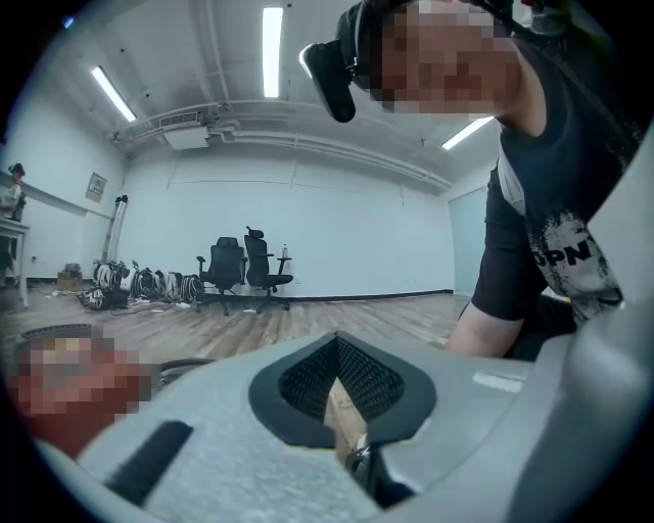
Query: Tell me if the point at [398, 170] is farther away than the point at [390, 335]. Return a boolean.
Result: True
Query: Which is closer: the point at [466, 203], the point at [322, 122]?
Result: The point at [322, 122].
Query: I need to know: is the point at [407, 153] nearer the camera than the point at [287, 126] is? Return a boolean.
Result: False
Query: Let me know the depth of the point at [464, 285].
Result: 9.8 feet.
